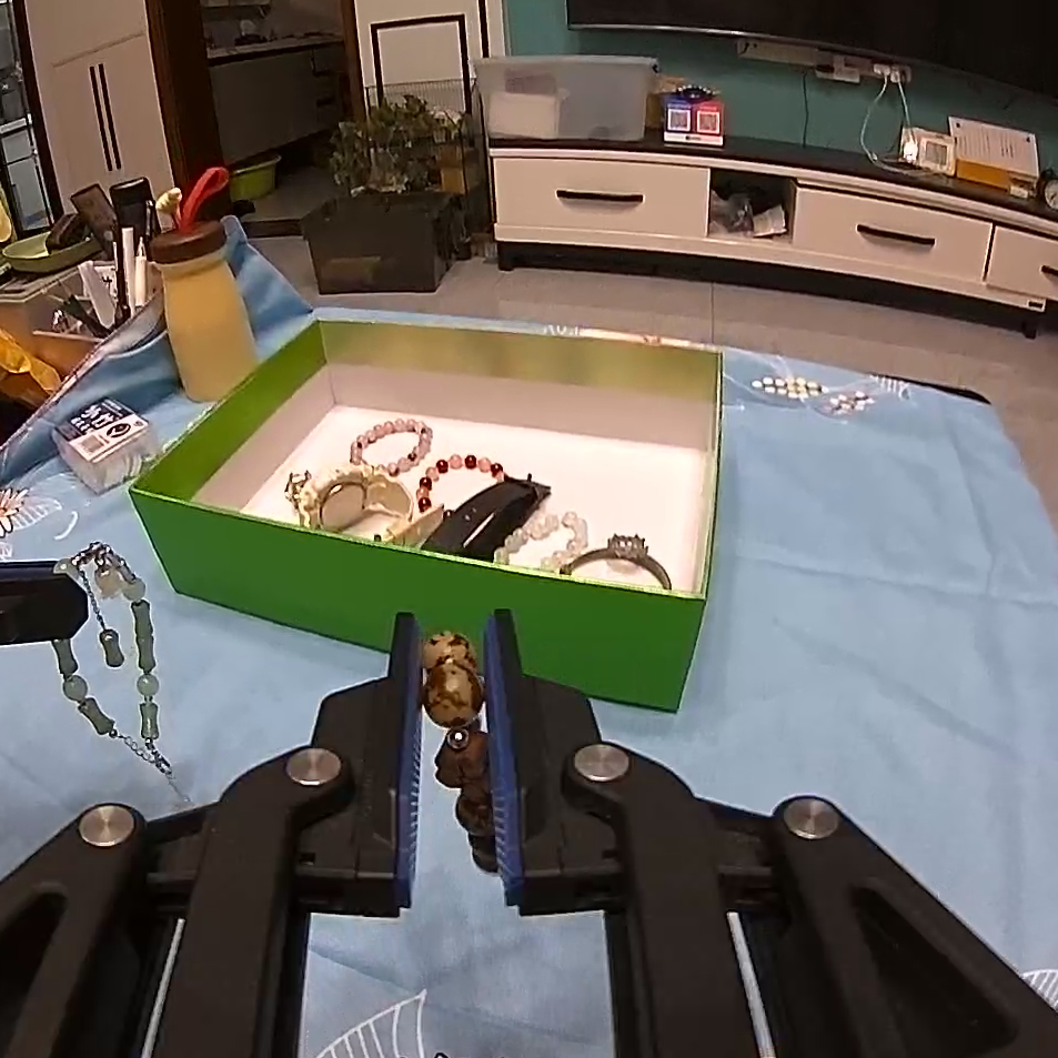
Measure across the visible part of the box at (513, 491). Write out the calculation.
Physical size ≈ 29.3 cm
Edge pixels: (195, 424), (712, 534)
Size in the image = √((712 - 195)² + (534 - 424)²) = 529 px
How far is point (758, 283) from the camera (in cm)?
176.5
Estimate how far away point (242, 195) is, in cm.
303.4
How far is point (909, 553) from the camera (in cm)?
32.8
